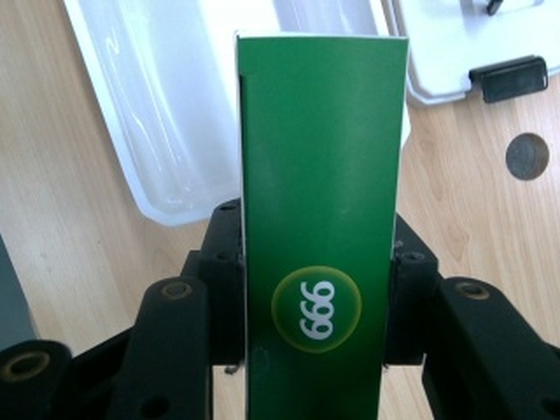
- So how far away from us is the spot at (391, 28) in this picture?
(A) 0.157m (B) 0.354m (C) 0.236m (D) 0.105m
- (B) 0.354m
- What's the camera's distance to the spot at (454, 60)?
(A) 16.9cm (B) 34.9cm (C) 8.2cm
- (B) 34.9cm
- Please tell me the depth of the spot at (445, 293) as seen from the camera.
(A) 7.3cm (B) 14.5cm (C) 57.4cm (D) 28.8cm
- (A) 7.3cm
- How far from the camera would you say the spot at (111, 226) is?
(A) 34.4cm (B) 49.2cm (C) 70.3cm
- (A) 34.4cm
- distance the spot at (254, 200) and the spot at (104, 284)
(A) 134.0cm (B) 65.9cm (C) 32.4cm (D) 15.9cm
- (C) 32.4cm
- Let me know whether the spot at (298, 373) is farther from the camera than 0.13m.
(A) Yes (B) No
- (B) No
